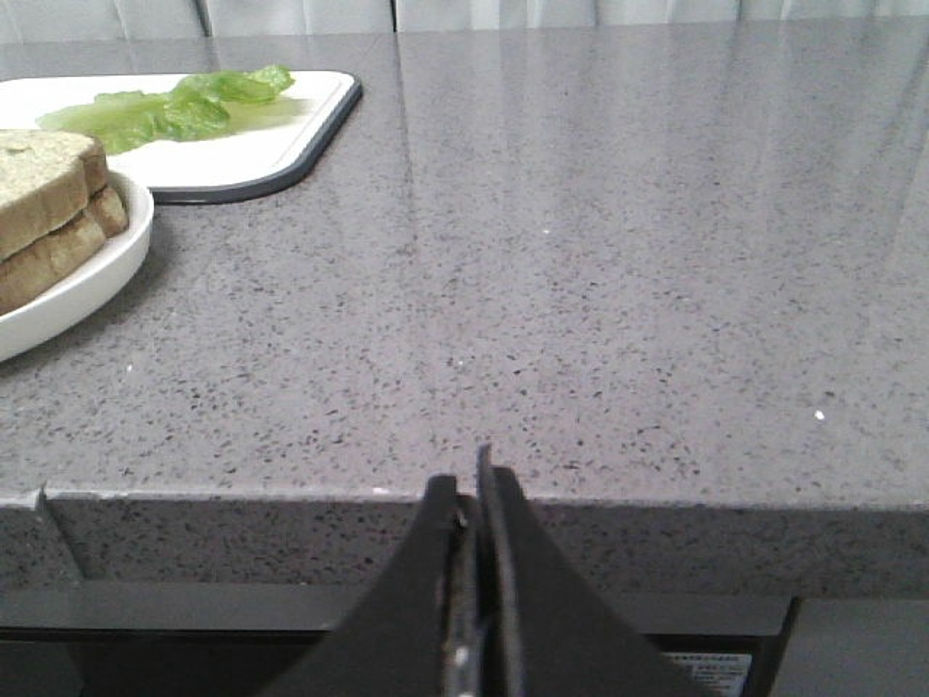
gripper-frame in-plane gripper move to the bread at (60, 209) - Left by 6.5 in and up by 0.6 in.
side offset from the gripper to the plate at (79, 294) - Left by 5.6 in.
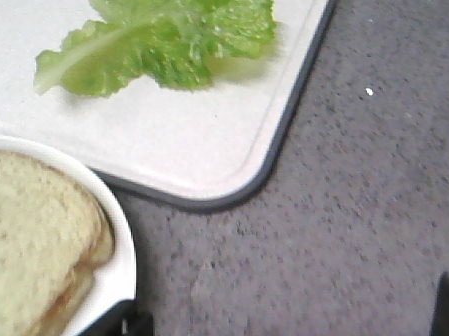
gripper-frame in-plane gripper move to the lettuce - Left by 3.3 in and up by 2.3 in.
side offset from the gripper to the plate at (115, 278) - Left by 3.4 in.
